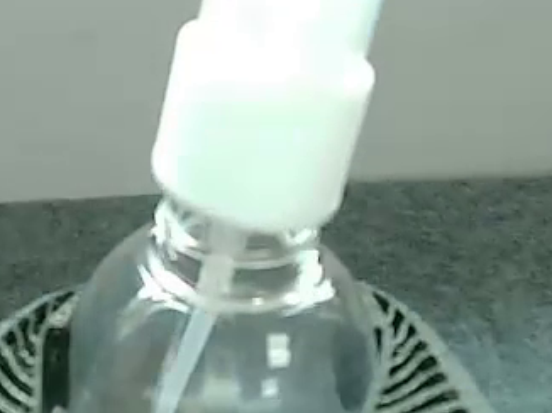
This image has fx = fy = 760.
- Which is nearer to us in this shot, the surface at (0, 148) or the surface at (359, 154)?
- The surface at (0, 148).
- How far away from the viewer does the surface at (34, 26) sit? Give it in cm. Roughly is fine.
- 30 centimeters.
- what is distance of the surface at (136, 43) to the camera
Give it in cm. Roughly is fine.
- 32 centimeters.
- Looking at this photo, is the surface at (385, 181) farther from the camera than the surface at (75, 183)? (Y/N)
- Y.
